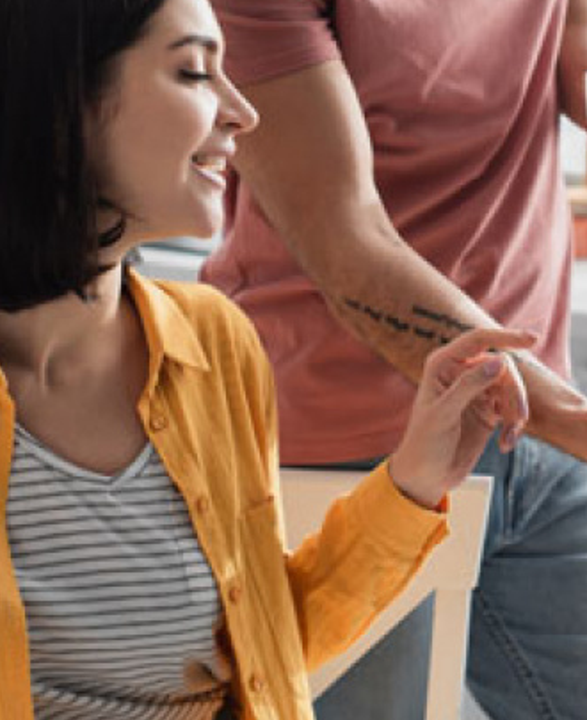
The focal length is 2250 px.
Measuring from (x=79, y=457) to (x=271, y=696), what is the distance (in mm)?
213

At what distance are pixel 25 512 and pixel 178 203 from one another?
0.24 m

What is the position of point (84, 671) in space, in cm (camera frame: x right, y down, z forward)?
(-14, 21, 153)

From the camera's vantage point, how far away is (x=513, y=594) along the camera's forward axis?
1964 millimetres

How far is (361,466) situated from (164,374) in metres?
0.37

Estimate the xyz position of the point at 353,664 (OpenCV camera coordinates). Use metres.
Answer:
(0.05, 0.24, 1.82)

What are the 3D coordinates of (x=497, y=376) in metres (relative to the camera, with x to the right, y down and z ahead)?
(0.14, 0.01, 1.51)

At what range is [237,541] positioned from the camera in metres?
1.59

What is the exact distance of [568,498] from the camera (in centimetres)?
194

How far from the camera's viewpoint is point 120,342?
1623mm

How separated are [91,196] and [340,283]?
32 centimetres

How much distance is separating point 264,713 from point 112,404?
24 cm

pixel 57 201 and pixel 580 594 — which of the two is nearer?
pixel 57 201

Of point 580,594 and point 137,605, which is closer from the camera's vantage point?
point 137,605

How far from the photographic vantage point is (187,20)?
5.20 ft

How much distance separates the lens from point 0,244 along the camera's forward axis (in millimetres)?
1514

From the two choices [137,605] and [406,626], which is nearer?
[137,605]

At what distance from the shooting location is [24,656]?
1.44 meters

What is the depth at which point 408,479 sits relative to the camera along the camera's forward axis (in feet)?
5.16

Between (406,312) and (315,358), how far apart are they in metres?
0.17

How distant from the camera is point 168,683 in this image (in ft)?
5.10
